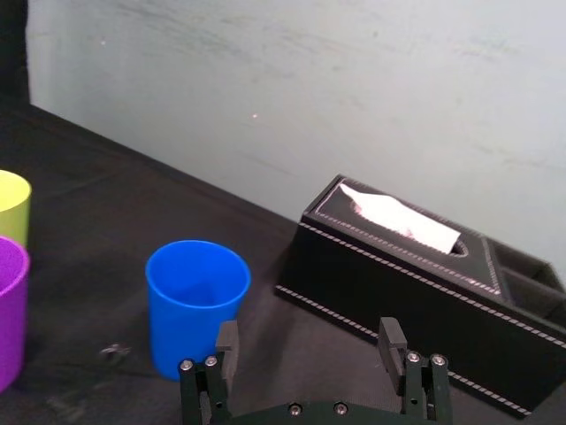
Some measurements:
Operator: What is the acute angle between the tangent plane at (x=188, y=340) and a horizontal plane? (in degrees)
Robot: 85 degrees
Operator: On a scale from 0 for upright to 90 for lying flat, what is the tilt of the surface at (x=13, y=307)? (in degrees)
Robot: 7 degrees
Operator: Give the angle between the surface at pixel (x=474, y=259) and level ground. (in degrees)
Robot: 2 degrees
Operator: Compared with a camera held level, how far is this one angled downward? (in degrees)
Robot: 28 degrees
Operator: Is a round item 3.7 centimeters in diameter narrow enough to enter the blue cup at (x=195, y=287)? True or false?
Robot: true
